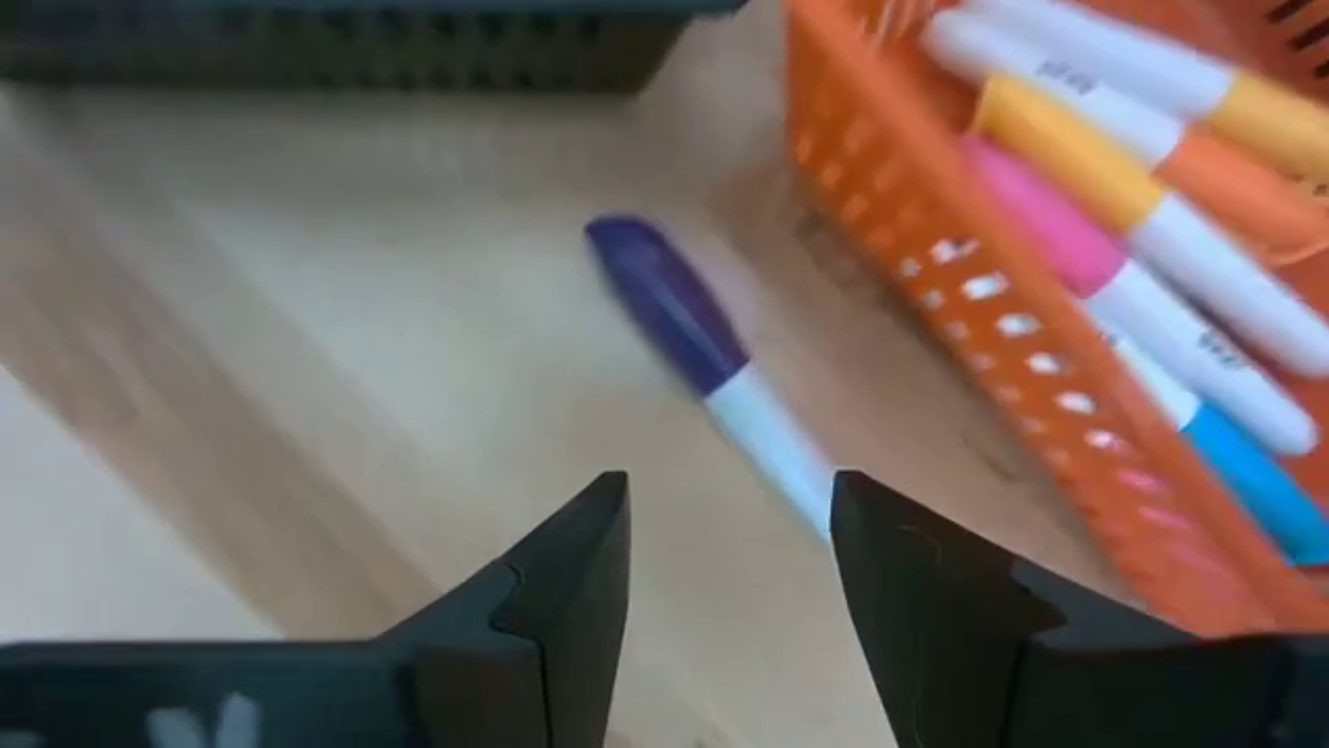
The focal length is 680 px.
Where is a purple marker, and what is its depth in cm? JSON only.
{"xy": [661, 291], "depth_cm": 12.4}
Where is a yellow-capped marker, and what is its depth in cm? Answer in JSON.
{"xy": [1026, 121], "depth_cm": 12.2}
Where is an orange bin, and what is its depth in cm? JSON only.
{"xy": [879, 107], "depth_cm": 7.8}
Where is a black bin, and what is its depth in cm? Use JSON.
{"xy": [389, 44], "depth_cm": 10.1}
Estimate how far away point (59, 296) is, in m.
0.128
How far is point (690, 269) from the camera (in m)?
0.126
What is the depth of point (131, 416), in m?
0.127
